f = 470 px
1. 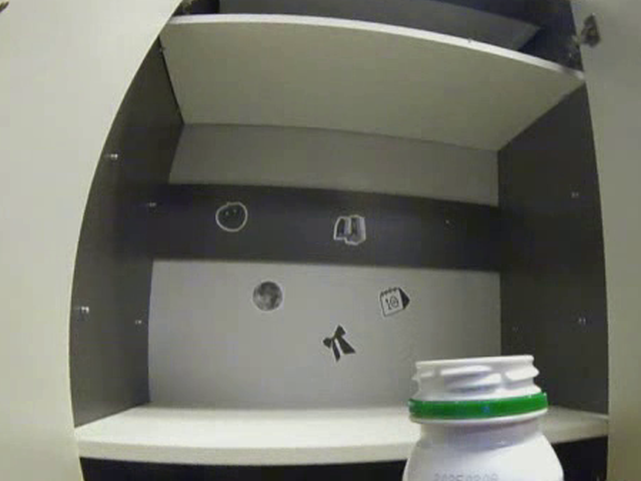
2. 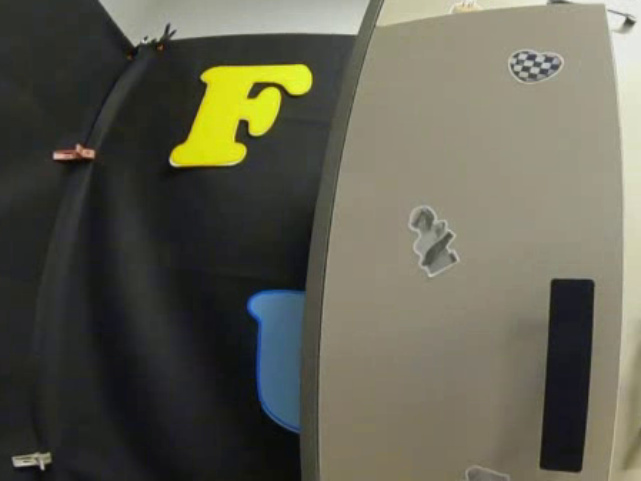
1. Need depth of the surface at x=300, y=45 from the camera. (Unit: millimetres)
1137 mm
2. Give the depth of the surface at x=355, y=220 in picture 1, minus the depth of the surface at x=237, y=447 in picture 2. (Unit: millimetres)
-256 mm
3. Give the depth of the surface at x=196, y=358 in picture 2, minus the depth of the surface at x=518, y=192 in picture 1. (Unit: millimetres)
333 mm
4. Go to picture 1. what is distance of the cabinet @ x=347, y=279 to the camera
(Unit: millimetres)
621 mm
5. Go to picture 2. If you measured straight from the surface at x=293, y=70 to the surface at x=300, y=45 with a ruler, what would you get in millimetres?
105 mm
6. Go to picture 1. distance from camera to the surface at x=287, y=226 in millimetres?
635 mm
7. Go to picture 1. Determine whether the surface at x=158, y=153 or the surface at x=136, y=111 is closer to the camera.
The surface at x=136, y=111
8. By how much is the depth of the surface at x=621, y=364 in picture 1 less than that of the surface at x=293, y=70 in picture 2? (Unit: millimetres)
785 mm
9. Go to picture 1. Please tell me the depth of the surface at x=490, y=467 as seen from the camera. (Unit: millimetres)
90 mm
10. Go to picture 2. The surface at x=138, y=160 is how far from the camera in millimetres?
1027 mm
